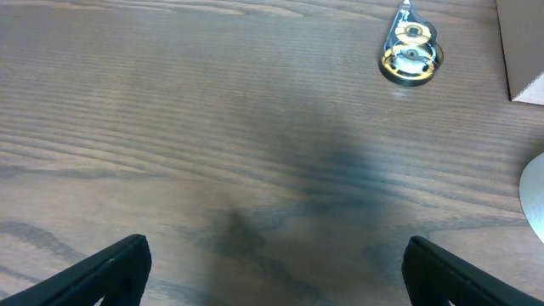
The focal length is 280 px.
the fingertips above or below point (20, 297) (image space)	Above
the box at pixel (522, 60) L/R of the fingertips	Right
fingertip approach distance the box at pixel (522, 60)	0.142 m
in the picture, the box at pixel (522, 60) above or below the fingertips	Above
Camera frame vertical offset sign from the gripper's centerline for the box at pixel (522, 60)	Up
